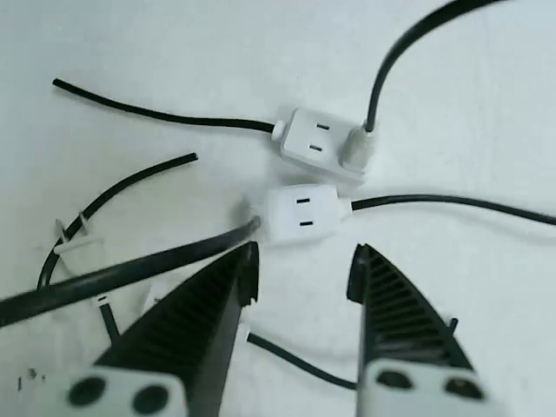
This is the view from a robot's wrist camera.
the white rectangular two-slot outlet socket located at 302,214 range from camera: 0.200 metres
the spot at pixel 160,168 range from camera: 0.223 metres
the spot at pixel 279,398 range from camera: 0.213 metres
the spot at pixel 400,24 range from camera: 0.227 metres
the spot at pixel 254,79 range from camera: 0.229 metres
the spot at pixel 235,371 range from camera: 0.216 metres
